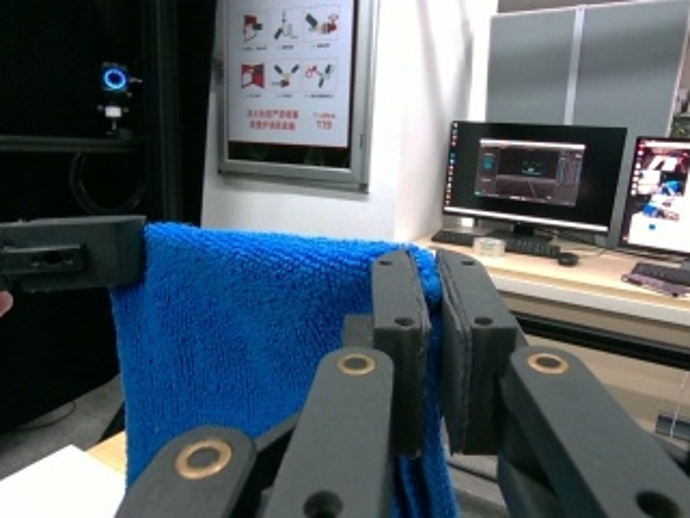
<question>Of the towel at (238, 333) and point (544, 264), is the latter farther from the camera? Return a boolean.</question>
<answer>true</answer>
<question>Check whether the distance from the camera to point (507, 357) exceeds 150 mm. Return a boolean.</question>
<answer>false</answer>
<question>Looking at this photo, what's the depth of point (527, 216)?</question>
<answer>It's about 168.7 cm away.</answer>
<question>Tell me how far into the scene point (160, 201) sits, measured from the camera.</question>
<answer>158.6 cm.</answer>
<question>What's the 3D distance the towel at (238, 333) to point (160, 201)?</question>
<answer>The distance is about 154.2 cm.</answer>
